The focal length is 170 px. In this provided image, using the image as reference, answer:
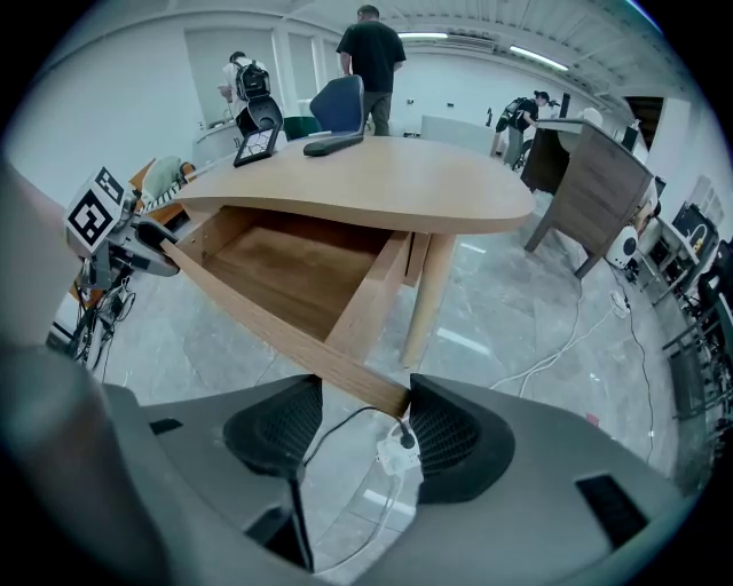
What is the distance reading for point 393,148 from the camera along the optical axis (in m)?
0.28

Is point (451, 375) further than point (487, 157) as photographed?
Yes

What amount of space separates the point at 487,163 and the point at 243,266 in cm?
46.1

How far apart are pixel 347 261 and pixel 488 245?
93.9 cm

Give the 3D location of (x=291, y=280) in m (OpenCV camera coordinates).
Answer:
(-0.078, -0.009, 0.171)

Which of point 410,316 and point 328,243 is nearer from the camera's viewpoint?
point 328,243

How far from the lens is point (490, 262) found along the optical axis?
2.357 feet

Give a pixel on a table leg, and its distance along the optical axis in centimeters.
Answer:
(426, 299), 27.2 centimeters

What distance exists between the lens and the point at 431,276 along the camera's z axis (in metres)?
0.23

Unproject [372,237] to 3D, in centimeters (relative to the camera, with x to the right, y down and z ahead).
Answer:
(0.8, -6.5, 20.7)

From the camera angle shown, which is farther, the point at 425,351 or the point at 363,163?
the point at 425,351

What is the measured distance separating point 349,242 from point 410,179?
0.10 meters

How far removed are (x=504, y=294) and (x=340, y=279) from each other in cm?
74.2

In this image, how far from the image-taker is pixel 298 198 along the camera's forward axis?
141 mm

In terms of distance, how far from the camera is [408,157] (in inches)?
9.09

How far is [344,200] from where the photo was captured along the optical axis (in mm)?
131

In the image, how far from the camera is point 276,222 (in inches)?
9.81

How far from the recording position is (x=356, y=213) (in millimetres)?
125
